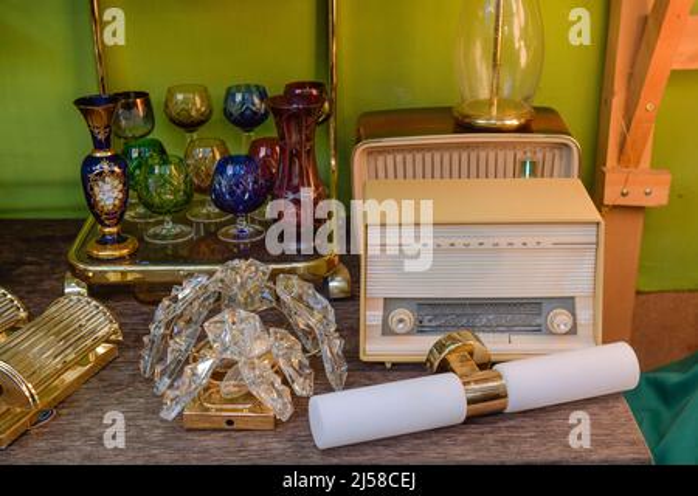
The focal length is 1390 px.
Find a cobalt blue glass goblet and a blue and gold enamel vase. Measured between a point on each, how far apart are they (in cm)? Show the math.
Cobalt blue glass goblet: pixel (239, 197), depth ≈ 180.5 cm
Blue and gold enamel vase: pixel (104, 180), depth ≈ 179.1 cm
Difference in the image plane ≈ 17.4 cm
Depth difference = 180.5 - 179.1 = 1.4 cm
Straight-line distance = √(difference in the image plane² + depth difference²) = √(17.4² + 1.4²) = 17.5 cm
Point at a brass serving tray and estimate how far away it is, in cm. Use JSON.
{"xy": [190, 259], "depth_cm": 181.6}
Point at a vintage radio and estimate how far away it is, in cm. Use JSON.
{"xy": [483, 268], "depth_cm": 166.0}
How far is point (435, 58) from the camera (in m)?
2.074
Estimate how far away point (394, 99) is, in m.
2.096
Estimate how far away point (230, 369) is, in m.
1.619
